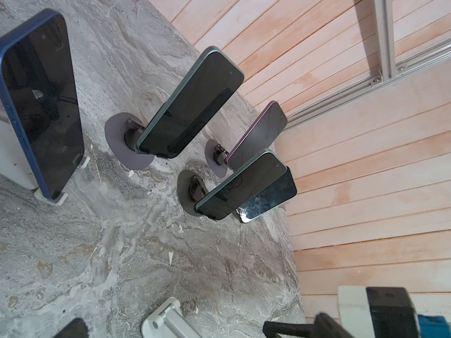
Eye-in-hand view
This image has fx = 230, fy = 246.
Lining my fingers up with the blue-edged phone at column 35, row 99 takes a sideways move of 11.4 centimeters left.
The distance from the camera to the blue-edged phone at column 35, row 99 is 16.5 centimeters.
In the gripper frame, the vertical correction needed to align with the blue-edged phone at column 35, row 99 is 7.1 centimeters up.
